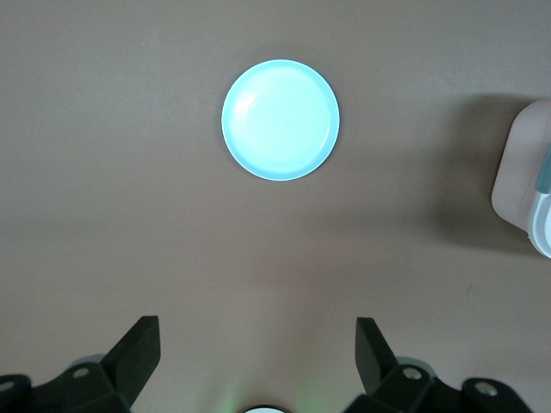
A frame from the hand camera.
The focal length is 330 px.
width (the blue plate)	0.188 m
